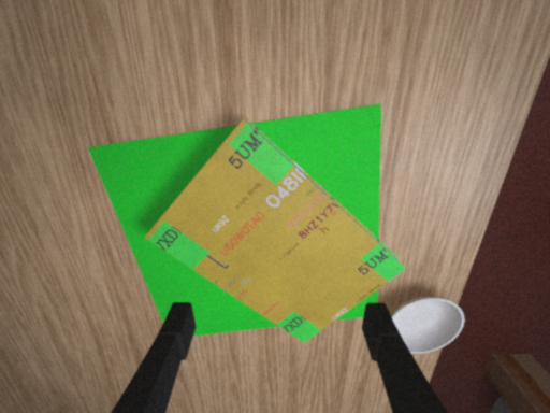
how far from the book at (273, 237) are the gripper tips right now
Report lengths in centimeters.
Around 15.9 cm
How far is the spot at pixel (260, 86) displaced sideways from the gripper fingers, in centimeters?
1.6 cm to the left
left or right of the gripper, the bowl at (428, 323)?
Right
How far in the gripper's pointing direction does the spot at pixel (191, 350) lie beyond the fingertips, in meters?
Around 0.165 m
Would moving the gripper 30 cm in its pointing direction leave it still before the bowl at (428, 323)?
Nope
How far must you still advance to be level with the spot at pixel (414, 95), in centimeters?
Around 17.5 cm
